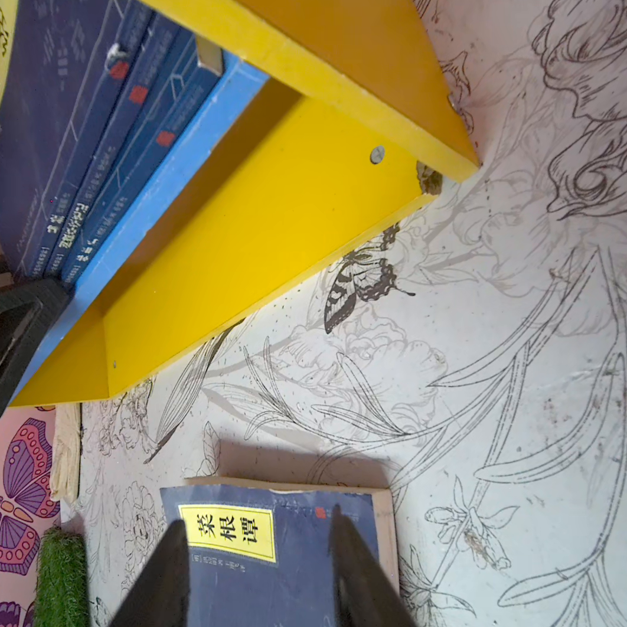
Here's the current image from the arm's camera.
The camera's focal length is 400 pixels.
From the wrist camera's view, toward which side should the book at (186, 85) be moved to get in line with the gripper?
right
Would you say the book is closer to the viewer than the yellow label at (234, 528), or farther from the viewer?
closer
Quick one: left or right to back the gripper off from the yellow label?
right
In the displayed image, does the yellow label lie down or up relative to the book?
down
